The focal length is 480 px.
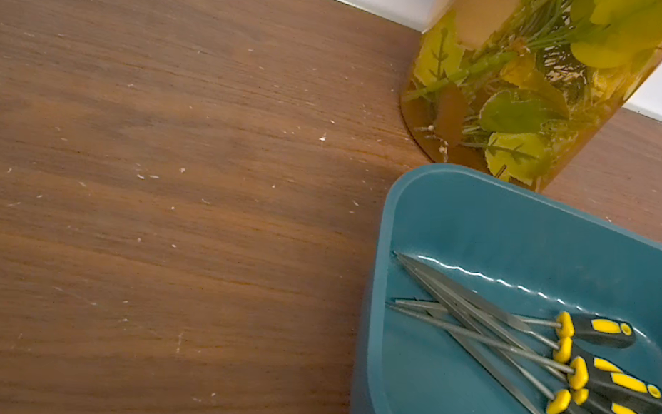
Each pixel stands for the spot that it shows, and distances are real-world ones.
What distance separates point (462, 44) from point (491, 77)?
1.18 inches

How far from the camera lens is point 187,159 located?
11.50 inches

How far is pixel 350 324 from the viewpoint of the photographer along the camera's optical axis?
252 millimetres

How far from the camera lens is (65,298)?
0.752 ft

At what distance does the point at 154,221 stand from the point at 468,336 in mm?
174

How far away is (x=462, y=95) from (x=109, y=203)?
0.222m

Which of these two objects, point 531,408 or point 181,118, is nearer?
point 531,408

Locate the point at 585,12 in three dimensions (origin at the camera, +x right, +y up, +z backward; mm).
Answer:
(146, 104, -258)

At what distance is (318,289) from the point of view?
0.261m

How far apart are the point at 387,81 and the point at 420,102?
0.046 m

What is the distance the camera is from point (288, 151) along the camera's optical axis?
0.316 metres

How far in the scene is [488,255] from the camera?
0.926 feet

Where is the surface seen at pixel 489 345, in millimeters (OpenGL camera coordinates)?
(92, -75, -260)

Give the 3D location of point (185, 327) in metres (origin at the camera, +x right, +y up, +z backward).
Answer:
(-0.062, -0.052, -0.233)

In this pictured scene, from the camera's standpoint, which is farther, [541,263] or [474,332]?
[541,263]

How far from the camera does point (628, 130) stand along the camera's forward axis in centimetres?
49.2

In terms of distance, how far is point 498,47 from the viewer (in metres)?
0.301

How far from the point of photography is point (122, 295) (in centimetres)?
23.6

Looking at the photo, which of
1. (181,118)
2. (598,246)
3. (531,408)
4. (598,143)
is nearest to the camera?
(531,408)

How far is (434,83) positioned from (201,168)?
171 mm

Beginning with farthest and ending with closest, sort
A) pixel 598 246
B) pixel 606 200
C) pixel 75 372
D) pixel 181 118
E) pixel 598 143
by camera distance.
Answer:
pixel 598 143, pixel 606 200, pixel 181 118, pixel 598 246, pixel 75 372

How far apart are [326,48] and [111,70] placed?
5.93 inches

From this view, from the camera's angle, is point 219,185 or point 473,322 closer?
point 473,322
